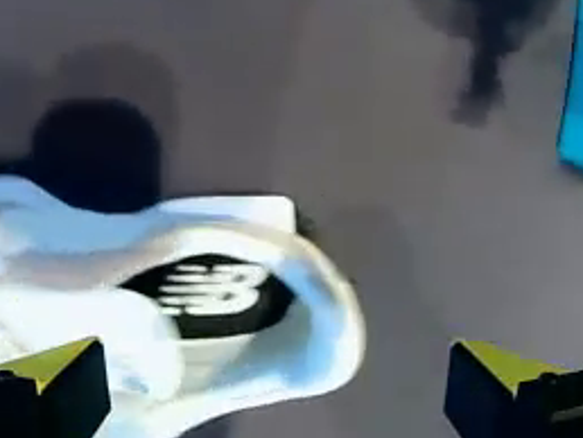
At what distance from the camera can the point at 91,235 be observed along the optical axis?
0.194m

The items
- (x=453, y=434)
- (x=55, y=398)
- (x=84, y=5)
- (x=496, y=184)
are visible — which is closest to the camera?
(x=55, y=398)

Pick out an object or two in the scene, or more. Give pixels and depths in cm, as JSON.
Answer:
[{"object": "sneaker", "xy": [91, 296], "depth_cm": 16.1}]

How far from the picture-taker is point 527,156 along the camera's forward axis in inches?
13.70

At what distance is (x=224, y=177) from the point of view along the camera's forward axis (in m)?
0.271

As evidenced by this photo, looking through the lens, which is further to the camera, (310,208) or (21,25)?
(310,208)

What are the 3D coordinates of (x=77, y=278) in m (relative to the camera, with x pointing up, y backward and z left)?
(-0.023, -0.163, 0.079)

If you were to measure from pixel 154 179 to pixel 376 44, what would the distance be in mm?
161

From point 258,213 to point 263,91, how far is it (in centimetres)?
7.1

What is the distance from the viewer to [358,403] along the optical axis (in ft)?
1.101

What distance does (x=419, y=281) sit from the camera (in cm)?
33.1

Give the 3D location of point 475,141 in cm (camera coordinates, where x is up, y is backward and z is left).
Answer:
(5.5, -32.7, -13.5)

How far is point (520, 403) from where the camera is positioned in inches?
2.96

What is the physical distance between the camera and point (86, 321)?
0.543 feet

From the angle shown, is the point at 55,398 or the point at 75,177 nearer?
the point at 55,398

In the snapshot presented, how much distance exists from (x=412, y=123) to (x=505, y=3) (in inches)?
5.29

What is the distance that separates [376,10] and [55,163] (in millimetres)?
217

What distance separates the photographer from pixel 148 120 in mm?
250
